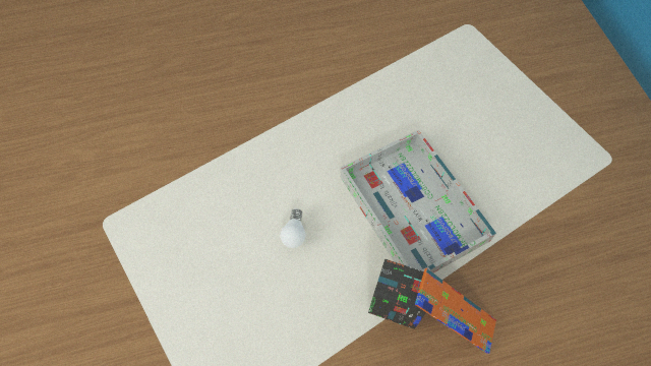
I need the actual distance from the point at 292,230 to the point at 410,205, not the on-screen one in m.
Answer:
0.178
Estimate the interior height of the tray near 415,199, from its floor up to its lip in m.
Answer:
0.025
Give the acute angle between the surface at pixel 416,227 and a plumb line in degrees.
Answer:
90
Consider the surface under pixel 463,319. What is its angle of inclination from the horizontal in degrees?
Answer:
42
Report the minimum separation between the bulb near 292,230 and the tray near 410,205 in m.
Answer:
0.079
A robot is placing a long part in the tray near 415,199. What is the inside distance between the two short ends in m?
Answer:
0.181
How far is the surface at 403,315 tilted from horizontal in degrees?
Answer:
90
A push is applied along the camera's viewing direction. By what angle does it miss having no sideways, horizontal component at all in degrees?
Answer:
28
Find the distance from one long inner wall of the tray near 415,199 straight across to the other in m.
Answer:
0.125
